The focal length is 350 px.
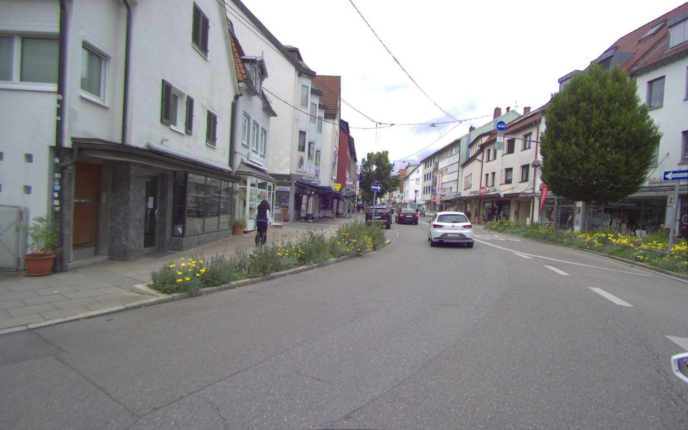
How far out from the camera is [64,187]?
7277mm

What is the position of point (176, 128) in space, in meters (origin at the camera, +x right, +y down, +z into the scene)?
(-5.15, -2.60, 10.71)

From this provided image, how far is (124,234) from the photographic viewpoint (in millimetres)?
8551

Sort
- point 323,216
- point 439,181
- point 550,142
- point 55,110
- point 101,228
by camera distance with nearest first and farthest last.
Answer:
point 55,110 < point 101,228 < point 550,142 < point 323,216 < point 439,181

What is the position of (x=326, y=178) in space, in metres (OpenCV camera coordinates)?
(-2.09, -3.85, 36.18)

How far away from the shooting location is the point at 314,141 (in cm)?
2885

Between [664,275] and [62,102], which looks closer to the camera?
[62,102]

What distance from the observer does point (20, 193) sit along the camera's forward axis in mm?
7151

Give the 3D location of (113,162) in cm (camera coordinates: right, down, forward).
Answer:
(-566, -130, 856)

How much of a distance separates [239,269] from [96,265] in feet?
10.4

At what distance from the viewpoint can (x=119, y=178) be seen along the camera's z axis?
8.54 metres

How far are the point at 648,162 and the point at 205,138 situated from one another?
23.4 metres

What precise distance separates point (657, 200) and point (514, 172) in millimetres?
12487

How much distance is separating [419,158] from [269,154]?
2359 inches

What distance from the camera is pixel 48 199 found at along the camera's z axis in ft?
23.3

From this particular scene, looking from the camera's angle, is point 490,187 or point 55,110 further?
point 490,187

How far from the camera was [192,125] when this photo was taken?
11715 mm

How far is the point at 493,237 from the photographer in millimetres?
18269

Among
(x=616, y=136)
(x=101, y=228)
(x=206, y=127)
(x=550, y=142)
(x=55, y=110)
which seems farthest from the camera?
(x=550, y=142)

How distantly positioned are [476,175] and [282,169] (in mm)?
27854

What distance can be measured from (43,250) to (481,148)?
1695 inches

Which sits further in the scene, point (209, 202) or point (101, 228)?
point (209, 202)

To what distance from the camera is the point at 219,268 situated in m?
7.00
